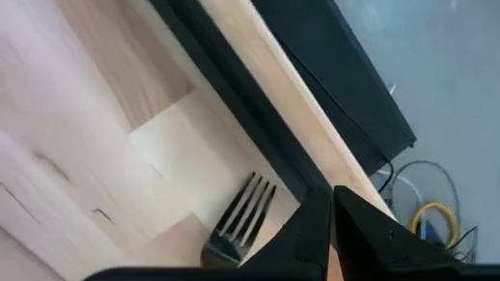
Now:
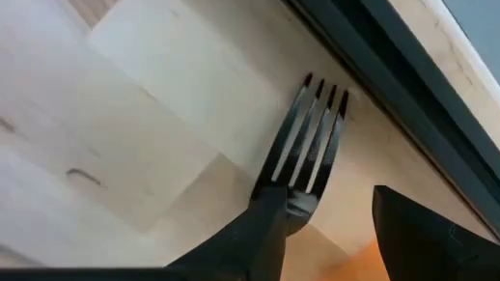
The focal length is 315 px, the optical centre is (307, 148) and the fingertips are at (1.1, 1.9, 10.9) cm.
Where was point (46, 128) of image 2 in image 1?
[89, 182]
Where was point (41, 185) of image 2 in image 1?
[74, 216]
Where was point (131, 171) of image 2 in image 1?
[133, 215]
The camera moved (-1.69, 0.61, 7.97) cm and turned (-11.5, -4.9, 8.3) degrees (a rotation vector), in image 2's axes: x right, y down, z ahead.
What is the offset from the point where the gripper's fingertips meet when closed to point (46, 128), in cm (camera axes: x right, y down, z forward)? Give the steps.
Match in image 1: (89, 182)
Lens distortion: small
Corrected for the turn = (89, 182) rotated by (11.5, 4.9, -8.3) degrees = (131, 146)
Disparity in x = 131 - 46 = 85 px
Pixels from centre = 131 - 307 = -176 px
Depth = (focal length * move right - pixels from centre * move ahead) / disparity = (315 * (-1.69) - (-176) * 7.97) / 85 = (-532.35 - (-1402.72)) / 85 = 870.37 / 85 = 10.2 cm
Right of the camera: about -8.6 cm
Down from the camera: about -0.6 cm
Offset = (right, down, depth) - fingertips = (-8.6, -0.6, 10.2) - (1.1, 1.9, 10.9) = (-9.7, -2.5, -0.7) cm
If I closed now, would that point be between the fingertips? no
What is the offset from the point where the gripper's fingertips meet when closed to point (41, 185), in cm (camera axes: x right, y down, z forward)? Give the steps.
Match in image 1: (74, 216)
Lens distortion: small
Corrected for the turn = (74, 216) rotated by (11.5, 4.9, -8.3) degrees = (126, 178)
Disparity in x = 126 - 41 = 85 px
Pixels from centre = 126 - 307 = -181 px
Depth = (focal length * move right - pixels from centre * move ahead) / disparity = (315 * (-1.69) - (-181) * 7.97) / 85 = (-532.35 - (-1442.57)) / 85 = 910.22 / 85 = 10.7 cm
Right of the camera: about -9.2 cm
Down from the camera: about 1.3 cm
Offset = (right, down, depth) - fingertips = (-9.2, 1.3, 10.7) - (1.1, 1.9, 10.9) = (-10.3, -0.6, -0.2) cm
If I closed now, would that point be between the fingertips? no
